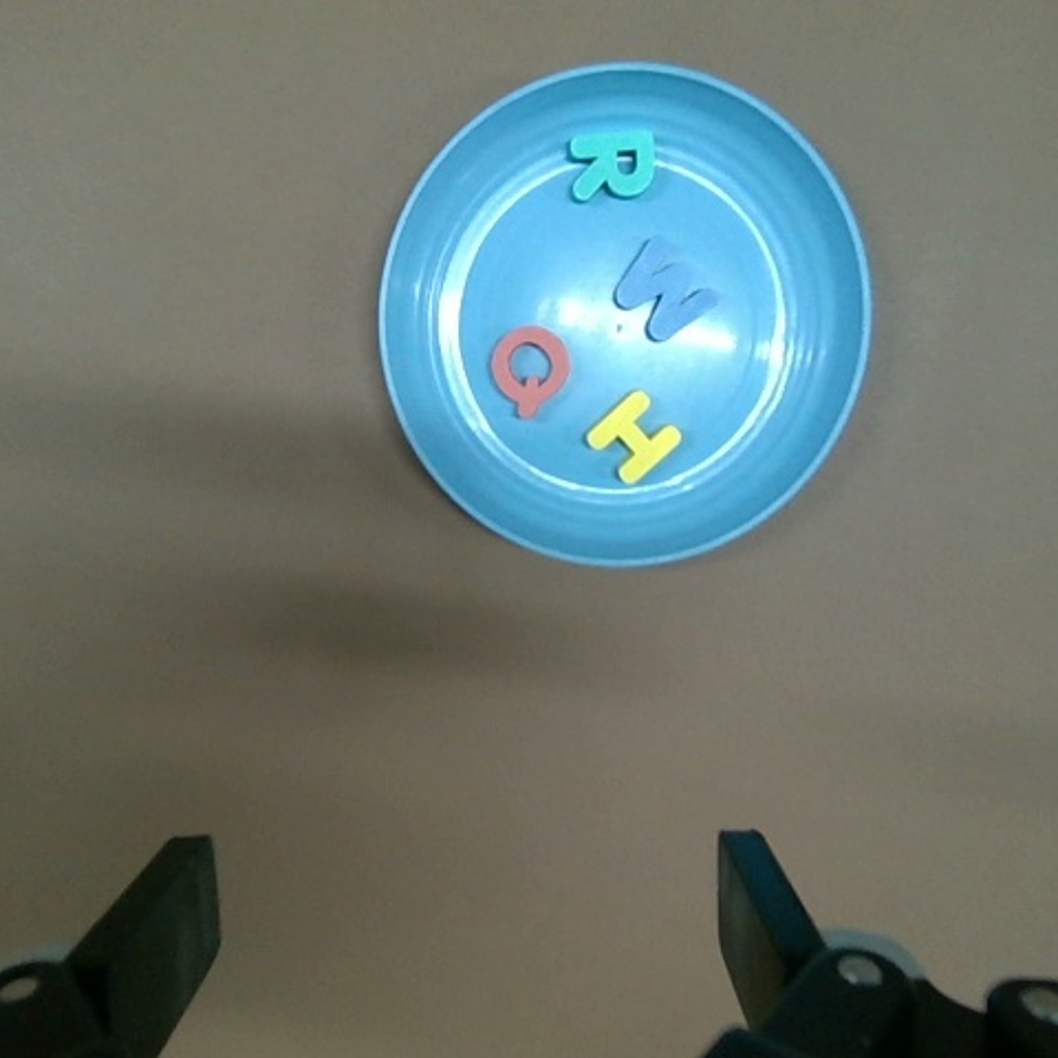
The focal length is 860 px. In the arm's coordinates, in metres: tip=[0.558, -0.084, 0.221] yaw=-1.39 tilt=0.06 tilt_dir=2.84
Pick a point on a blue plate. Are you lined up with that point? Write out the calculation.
Blue plate: at (624, 309)
Going straight down, the gripper lands at: (508, 583)
Offset right in the picture ≈ 0.051 m
Offset up in the picture ≈ 0.118 m
Picture right, in the arm's axes = (cos(yaw), sin(yaw)) = (cos(-1.39), sin(-1.39)) = (0.180, -0.984)
Picture up, in the arm's axes = (-sin(yaw), cos(yaw)) = (0.984, 0.180)
Move = offset right × picture right + offset up × picture up = 0.051 × (0.180, -0.984) + 0.118 × (0.984, 0.180) = (0.125, -0.029) m
New position = tip + move = (0.558, -0.084) + (0.125, -0.029) = (0.683, -0.113) m
Distance to move = √(0.125² + (-0.029)²) = 0.128 m
Lined up (within 0.02 m)? 0.128 ≥ 0.02, so no
